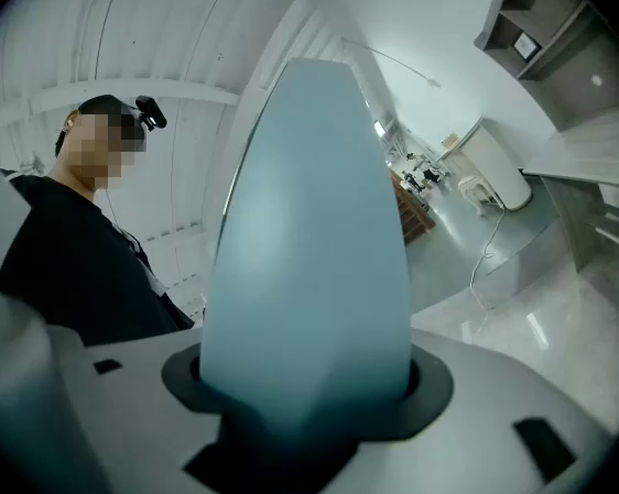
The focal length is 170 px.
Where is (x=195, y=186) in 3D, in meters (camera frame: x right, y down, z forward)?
(-1.537, -0.807, 1.880)

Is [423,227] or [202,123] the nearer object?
[202,123]

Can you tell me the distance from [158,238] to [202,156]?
141.8 cm

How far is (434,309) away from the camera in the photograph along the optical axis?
110.8 cm

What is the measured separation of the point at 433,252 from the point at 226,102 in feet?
11.205

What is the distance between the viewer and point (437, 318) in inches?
40.05

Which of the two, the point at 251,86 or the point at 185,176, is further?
the point at 185,176

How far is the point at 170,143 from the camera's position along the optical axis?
3.891 feet

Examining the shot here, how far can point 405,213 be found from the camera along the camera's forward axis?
2762 millimetres

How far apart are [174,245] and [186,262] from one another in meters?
1.062

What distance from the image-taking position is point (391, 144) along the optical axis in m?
5.256

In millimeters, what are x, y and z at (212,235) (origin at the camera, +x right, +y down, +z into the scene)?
(-1674, -177, 2594)

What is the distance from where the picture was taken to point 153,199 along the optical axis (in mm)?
1503

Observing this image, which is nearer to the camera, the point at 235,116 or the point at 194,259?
the point at 235,116

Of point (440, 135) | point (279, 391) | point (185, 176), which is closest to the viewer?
point (279, 391)

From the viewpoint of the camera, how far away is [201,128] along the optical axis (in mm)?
1319

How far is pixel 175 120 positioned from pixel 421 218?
3.623 metres

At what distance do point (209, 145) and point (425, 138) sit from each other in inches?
174.43

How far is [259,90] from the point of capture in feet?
3.971

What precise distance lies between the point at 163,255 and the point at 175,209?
3.463 feet

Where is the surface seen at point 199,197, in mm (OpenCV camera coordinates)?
(-1601, -714, 2088)

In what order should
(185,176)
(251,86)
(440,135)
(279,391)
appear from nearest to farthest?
(279,391) < (251,86) < (185,176) < (440,135)

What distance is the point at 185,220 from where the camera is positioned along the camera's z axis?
2200 mm
